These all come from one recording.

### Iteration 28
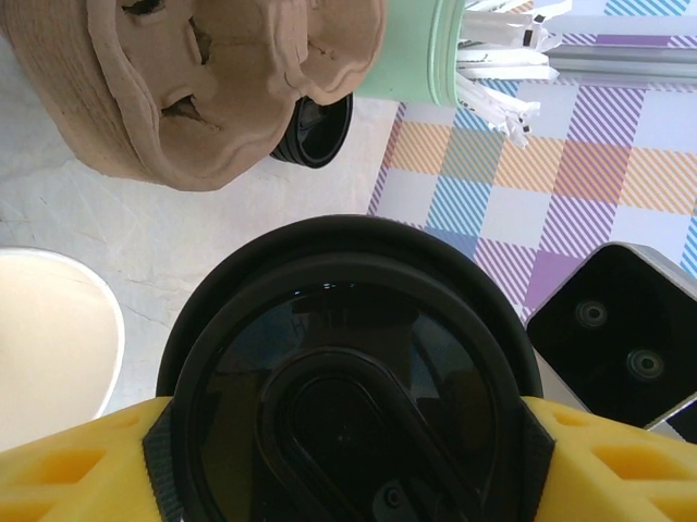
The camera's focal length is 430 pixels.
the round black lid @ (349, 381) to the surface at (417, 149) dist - 69.7cm
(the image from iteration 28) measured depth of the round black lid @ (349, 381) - 8.4cm
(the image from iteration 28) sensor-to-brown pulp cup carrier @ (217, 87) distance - 23.7cm

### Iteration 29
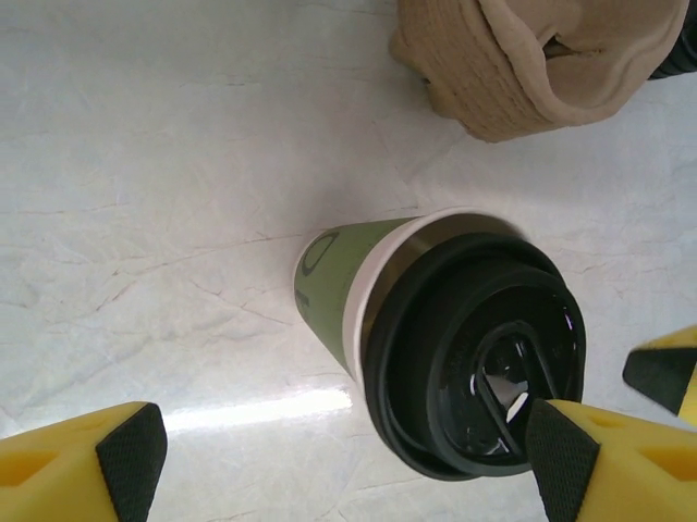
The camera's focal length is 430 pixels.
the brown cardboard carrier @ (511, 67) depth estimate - 17.3cm
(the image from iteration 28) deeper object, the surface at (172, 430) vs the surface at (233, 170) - The surface at (233, 170)
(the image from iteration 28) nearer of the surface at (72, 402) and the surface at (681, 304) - The surface at (681, 304)
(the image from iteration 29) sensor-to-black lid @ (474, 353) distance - 13.1cm
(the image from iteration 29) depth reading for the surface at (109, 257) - 20.1cm
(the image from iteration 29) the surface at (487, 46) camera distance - 17.1cm
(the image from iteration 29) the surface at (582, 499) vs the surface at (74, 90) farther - The surface at (74, 90)
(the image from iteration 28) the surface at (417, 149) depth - 73.4cm
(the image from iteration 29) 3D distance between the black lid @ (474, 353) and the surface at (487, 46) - 12.3cm
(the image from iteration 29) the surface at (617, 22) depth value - 20.5cm
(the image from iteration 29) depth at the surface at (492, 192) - 29.3cm
